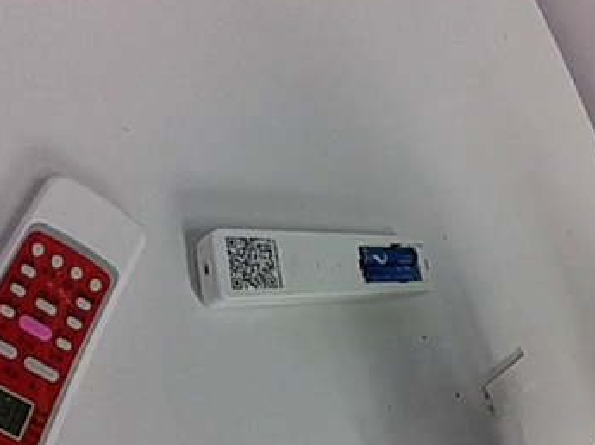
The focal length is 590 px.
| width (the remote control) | 3.9 centimeters. |
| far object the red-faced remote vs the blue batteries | The blue batteries. |
